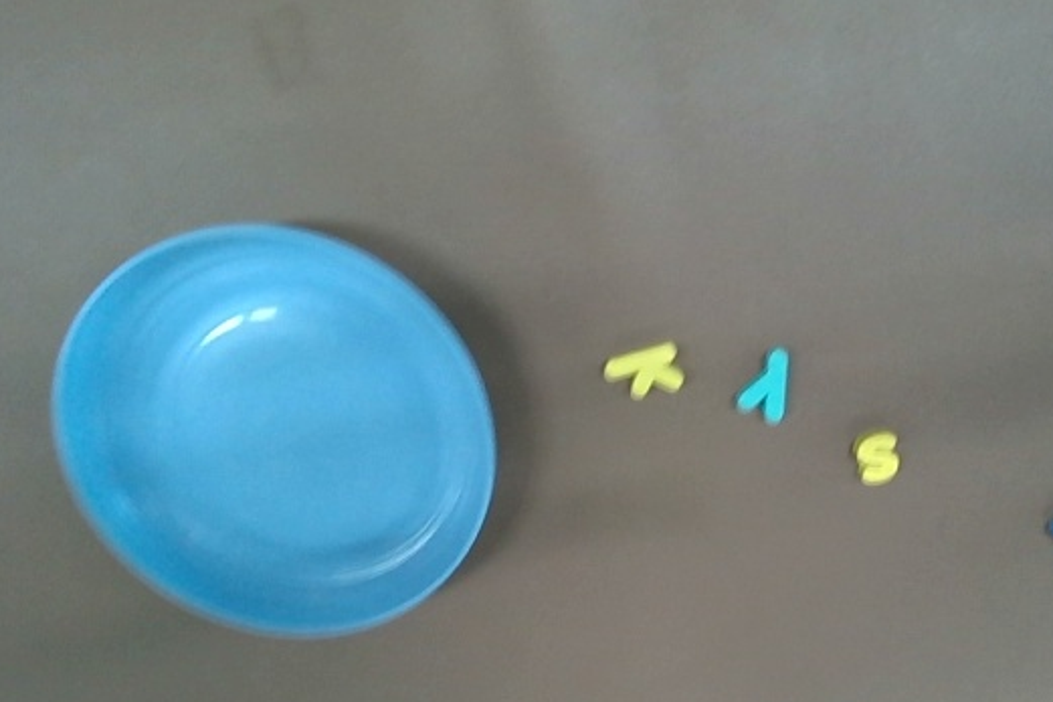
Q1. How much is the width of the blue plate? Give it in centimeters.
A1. Approximately 19.6 centimeters.

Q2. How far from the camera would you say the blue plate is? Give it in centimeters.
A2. Approximately 37.2 centimeters.

